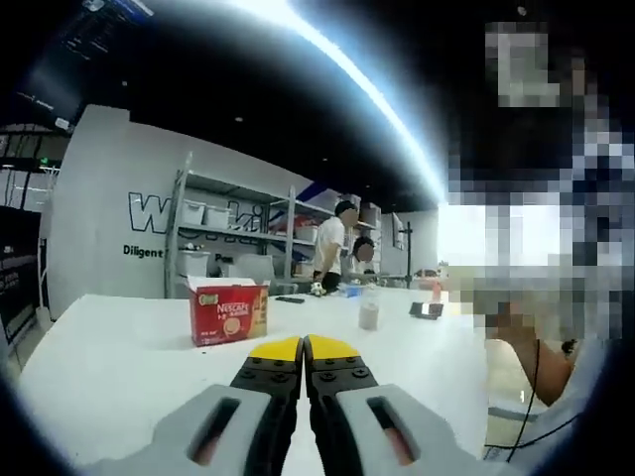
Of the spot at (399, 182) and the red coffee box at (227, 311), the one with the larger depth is the spot at (399, 182).
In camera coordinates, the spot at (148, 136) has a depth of 1.85 m.
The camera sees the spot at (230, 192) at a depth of 2.61 m.
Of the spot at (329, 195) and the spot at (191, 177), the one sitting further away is the spot at (329, 195).
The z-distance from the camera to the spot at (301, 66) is 1.48 m.
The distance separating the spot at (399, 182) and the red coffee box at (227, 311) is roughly 4.43 m.
